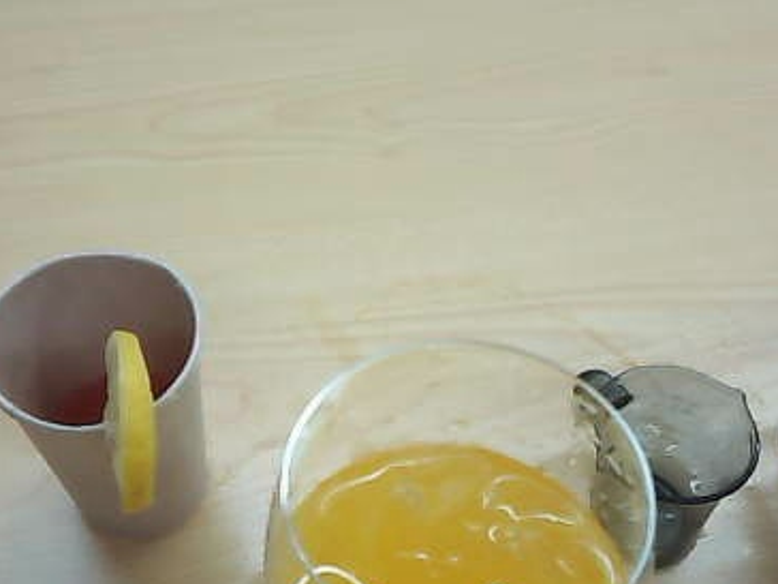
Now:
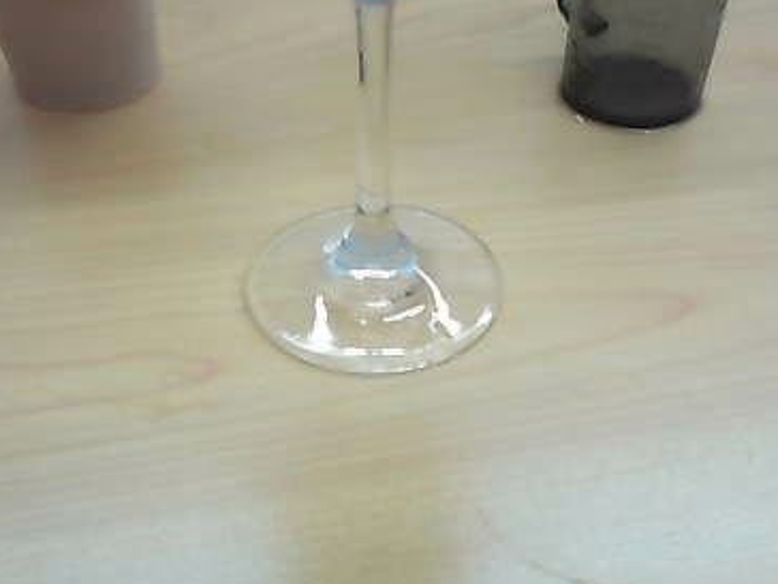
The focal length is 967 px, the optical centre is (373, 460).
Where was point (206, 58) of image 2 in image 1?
[250, 457]
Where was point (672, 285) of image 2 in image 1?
out of view
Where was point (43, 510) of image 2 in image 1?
out of view
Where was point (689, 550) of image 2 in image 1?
out of view
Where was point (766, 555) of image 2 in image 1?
out of view
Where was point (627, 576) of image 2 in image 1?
out of view
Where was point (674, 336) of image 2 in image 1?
out of view
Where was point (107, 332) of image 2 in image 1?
out of view
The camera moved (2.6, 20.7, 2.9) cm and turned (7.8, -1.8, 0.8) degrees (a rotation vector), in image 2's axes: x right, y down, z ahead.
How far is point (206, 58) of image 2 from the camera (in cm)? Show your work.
In image 1: (250, 457)
Lens distortion: small
Corrected for the turn = (250, 457) rotated by (-7.8, 1.8, -0.8) degrees = (281, 591)
Shift in y = 591 - 58 = 533 px
Pixels from centre = 591 - 460 = 131 px
Depth = (focal length * move down - pixels from centre * move ahead) / shift = (967 * 20.7 - 131 * 2.9) / 533 = (20016.9 - 379.9) / 533 = 19637 / 533 = 36.8 cm
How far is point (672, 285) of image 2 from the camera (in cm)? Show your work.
In image 1: out of view, so can't triangulate
Depth ~ 28.3 cm
